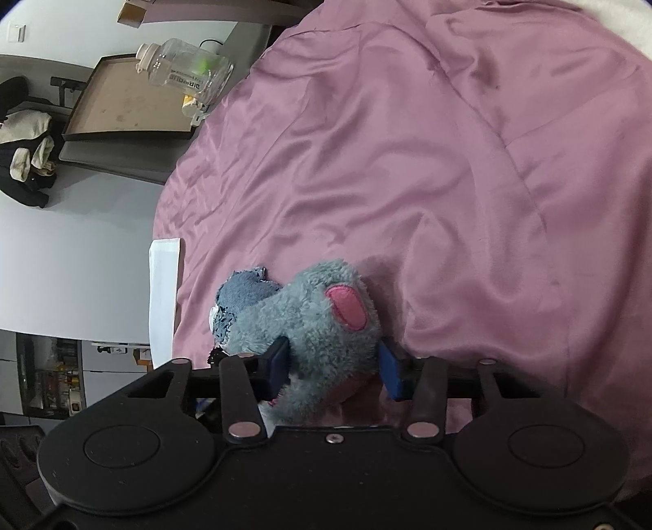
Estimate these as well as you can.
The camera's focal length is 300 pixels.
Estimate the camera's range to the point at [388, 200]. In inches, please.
6.9
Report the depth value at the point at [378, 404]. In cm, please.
15.8
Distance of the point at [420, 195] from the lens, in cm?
15.9
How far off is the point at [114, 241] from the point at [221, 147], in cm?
141.1
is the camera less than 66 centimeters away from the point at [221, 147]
Yes.
